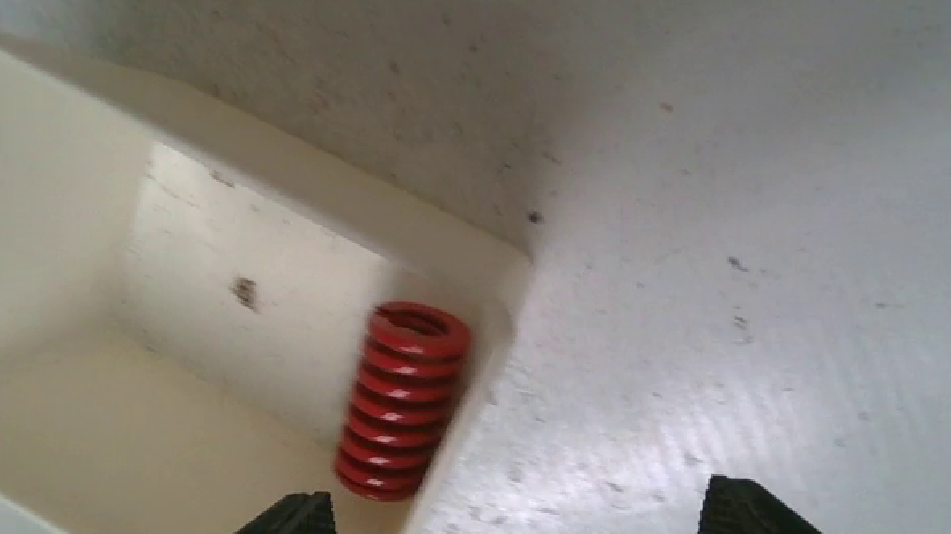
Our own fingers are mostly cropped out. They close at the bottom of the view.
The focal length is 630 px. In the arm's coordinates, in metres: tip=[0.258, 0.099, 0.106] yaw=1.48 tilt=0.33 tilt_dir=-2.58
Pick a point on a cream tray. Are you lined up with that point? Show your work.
Cream tray: pixel (185, 449)
Where the gripper would land: (575, 349)
Error right in the image ≈ -0.117 m
Error up in the image ≈ -0.032 m
Image right, in the arm's axes = (cos(yaw), sin(yaw)) = (cos(1.48), sin(1.48)) = (0.091, 0.996)
Image up, in the arm's axes = (-sin(yaw), cos(yaw)) = (-0.996, 0.091)
Move = error right * image right + error up * image up = -0.117 * (0.091, 0.996) + (-0.032) * (-0.996, 0.091) = (0.021, -0.119) m
New position = tip + move = (0.258, 0.099) + (0.021, -0.119) = (0.279, -0.020) m
Length of the move = sqrt(0.021^2 + (-0.119)^2) = 0.121 m
Lined up (within 0.02 m)? 0.121 >= 0.02, so no
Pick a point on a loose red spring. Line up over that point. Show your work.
Loose red spring: pixel (404, 401)
Where the gripper would land: (575, 349)
Error right in the image ≈ -0.047 m
Error up in the image ≈ -0.012 m
Image right, in the arm's axes = (cos(yaw), sin(yaw)) = (cos(1.48), sin(1.48)) = (0.091, 0.996)
Image up, in the arm's axes = (-sin(yaw), cos(yaw)) = (-0.996, 0.091)
Move = error right * image right + error up * image up = -0.047 * (0.091, 0.996) + (-0.012) * (-0.996, 0.091) = (0.008, -0.048) m
New position = tip + move = (0.258, 0.099) + (0.008, -0.048) = (0.266, 0.051) m
Length of the move = sqrt(0.008^2 + (-0.048)^2) = 0.049 m
Lined up before the move (within 0.02 m)? 0.049 >= 0.02, so no
